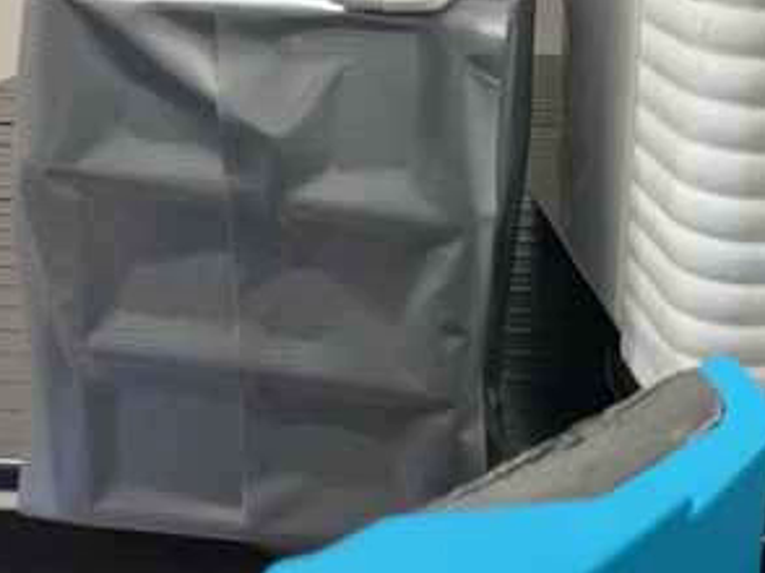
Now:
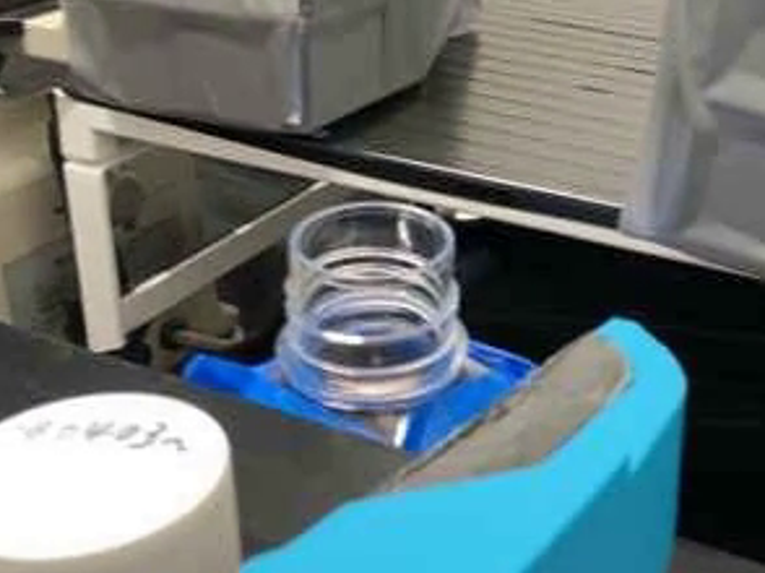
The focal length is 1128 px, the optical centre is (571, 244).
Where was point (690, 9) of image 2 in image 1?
[44, 247]
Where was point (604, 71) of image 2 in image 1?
hidden
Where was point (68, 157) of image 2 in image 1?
out of view
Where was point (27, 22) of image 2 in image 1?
out of view
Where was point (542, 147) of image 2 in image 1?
out of view
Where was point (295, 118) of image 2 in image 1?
out of view
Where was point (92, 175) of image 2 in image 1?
out of view
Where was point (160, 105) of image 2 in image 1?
out of view
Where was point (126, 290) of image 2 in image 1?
out of view
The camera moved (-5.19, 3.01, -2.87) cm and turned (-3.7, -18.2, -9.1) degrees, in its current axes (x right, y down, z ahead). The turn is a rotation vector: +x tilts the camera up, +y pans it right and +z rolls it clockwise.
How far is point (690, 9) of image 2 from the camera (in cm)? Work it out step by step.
Same point in image 1: (44, 247)
Lens distortion: small
With the camera's turn undone = (44, 247) rotated by (3.7, 18.2, 9.1) degrees = (444, 127)
Parallax in x = 444 - 690 = -246 px
Pixels from centre = 444 - 571 = -127 px
Depth = (focal length * move right - pixels from centre * move ahead) / parallax = (1128 * (-5.19) - (-127) * (-2.87)) / (-246) = (-5854.32 - 364.49) / (-246) = -6218.81 / (-246) = 25.3 cm
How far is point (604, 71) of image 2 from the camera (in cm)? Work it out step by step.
Same point in image 1: hidden, so can't triangulate
Depth ≈ 44.4 cm
